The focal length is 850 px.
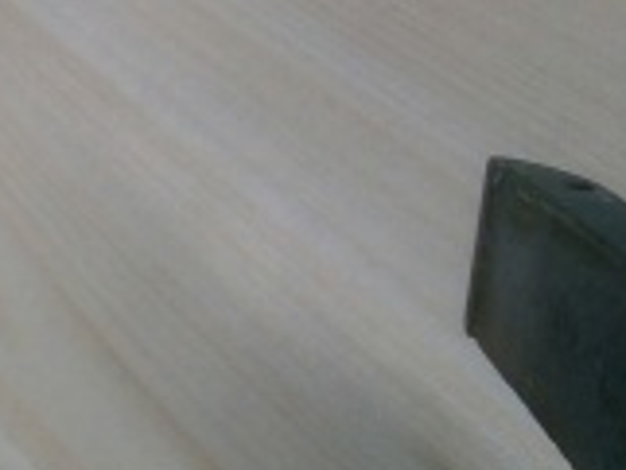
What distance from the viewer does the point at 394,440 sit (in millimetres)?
135

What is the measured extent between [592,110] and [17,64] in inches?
4.33

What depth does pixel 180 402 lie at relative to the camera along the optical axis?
0.137 metres

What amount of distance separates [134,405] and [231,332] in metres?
0.020

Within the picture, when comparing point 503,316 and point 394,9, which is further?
point 394,9

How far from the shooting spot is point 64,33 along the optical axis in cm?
17.0

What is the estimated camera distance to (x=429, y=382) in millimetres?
139

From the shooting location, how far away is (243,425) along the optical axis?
13.6cm

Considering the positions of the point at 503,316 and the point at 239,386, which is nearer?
the point at 503,316

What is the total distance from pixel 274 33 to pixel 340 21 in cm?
1.3

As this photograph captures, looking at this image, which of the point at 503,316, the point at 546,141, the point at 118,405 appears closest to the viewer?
the point at 503,316

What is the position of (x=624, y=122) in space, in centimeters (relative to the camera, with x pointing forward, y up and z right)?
(16.0, 2.0, 5.2)

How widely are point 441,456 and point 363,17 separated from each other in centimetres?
8.4

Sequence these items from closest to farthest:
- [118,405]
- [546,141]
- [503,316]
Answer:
[503,316] → [118,405] → [546,141]

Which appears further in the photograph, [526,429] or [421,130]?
[421,130]

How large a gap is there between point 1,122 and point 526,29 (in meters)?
0.103

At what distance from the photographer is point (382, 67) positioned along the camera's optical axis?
0.542ft

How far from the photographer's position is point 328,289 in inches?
5.74

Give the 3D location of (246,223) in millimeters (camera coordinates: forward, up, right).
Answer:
(151, 2, -12)

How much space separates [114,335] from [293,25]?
7.2 cm

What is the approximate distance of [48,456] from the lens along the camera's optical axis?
13.3cm

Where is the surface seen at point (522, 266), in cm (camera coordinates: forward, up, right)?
(9.7, -0.3, 2.1)

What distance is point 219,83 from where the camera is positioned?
0.537 feet
